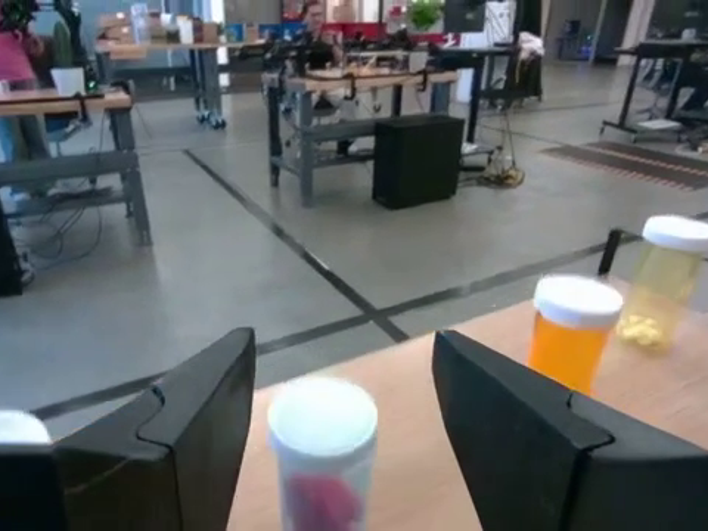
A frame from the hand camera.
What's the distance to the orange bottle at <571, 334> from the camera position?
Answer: Around 6.4in.
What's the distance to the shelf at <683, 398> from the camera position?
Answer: Around 8.3in.
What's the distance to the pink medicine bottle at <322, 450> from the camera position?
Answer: Around 4.0in.
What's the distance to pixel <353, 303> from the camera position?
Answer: Around 85.2in.
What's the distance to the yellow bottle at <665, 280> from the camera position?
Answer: Around 9.2in.
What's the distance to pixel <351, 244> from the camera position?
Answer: Around 107.1in.
